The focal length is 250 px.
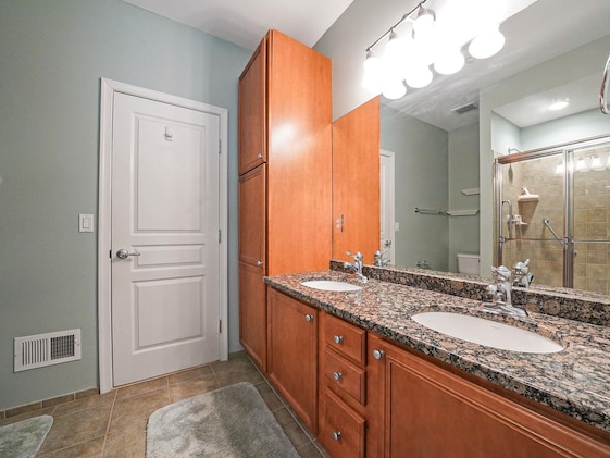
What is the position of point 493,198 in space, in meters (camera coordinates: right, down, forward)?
(0.82, -0.13, 1.07)

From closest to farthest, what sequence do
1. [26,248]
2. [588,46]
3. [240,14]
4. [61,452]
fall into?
[588,46]
[61,452]
[26,248]
[240,14]

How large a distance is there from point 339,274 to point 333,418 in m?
0.87

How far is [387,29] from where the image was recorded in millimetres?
1533

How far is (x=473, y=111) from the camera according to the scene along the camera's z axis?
45.2 inches

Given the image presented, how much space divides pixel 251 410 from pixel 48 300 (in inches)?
56.5

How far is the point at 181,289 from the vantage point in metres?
2.03

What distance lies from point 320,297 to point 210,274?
1313mm

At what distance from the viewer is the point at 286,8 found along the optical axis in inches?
73.4

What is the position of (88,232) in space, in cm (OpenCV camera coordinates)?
(-143, 2, 177)

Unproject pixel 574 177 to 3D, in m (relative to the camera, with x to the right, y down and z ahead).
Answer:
(0.93, -0.18, 0.83)

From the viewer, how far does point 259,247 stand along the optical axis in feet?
5.91

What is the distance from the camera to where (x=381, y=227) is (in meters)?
1.62

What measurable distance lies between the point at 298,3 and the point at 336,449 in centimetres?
263

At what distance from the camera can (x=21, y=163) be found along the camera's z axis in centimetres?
162

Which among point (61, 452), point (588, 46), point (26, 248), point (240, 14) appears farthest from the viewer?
point (240, 14)

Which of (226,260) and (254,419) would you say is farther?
(226,260)

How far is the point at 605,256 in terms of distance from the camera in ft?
2.55

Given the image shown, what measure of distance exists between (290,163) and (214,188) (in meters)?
0.75

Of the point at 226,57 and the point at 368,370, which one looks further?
the point at 226,57

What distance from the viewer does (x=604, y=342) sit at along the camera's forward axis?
64cm

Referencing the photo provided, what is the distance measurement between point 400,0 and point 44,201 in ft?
8.07
